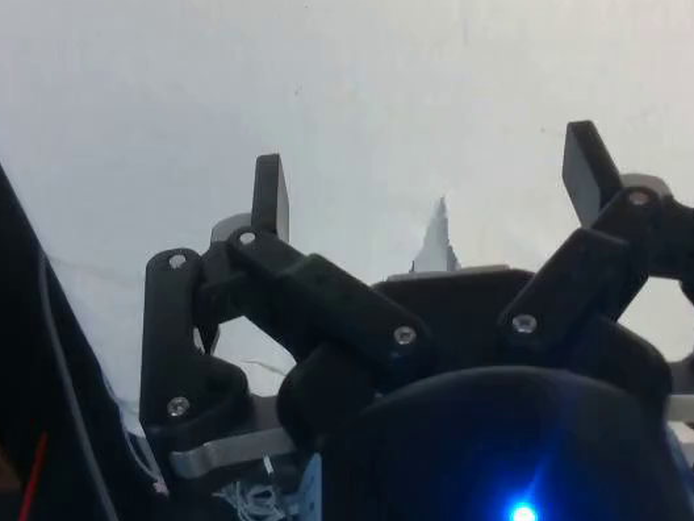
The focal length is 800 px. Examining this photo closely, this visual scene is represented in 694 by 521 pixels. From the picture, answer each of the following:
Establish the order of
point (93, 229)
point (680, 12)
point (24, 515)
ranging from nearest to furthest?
point (680, 12), point (93, 229), point (24, 515)

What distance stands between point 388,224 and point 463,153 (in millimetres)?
101

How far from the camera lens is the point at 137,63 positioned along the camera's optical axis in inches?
23.89

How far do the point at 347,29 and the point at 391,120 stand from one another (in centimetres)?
8.7

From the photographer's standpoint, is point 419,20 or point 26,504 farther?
point 26,504

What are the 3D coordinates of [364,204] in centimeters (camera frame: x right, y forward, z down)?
(1.6, 70.9, -5.0)

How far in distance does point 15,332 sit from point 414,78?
3.304 feet

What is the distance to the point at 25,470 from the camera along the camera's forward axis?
1155 millimetres

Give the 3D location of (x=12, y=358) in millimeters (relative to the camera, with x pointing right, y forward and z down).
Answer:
(-554, 1318, 162)

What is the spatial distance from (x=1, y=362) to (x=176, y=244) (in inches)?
28.50

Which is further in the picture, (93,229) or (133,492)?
(133,492)

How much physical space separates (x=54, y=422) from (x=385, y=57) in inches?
34.05

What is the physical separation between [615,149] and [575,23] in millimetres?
127

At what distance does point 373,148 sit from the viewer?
2.178 ft

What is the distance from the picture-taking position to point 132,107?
0.64 metres

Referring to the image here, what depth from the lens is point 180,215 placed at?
720 mm

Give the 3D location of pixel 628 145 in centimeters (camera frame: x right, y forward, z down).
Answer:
(23.0, 66.3, -9.4)

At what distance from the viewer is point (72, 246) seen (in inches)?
29.53

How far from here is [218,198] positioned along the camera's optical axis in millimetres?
704

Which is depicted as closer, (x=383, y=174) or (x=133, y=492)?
(x=383, y=174)

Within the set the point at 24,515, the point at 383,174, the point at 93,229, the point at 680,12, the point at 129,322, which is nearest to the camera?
the point at 680,12

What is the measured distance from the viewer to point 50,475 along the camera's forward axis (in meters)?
1.15

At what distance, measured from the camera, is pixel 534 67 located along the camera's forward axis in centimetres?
61.0
